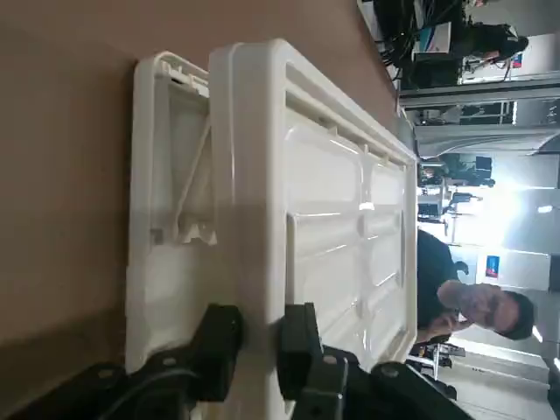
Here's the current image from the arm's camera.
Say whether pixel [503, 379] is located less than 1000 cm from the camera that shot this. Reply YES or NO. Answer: YES
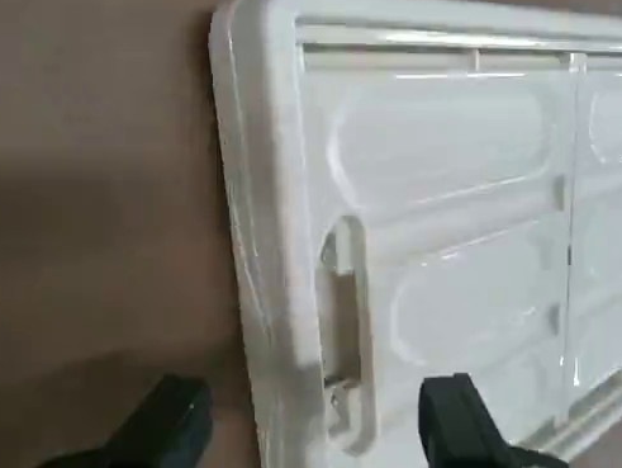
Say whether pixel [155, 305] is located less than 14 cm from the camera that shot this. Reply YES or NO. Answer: NO
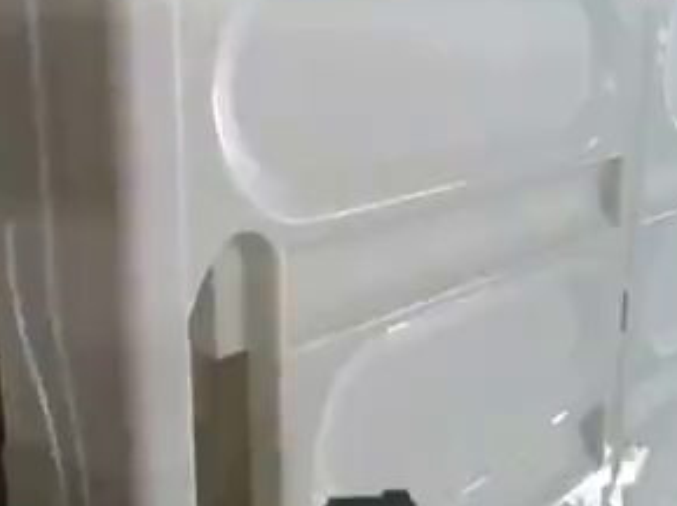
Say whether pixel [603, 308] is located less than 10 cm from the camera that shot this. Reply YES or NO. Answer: NO
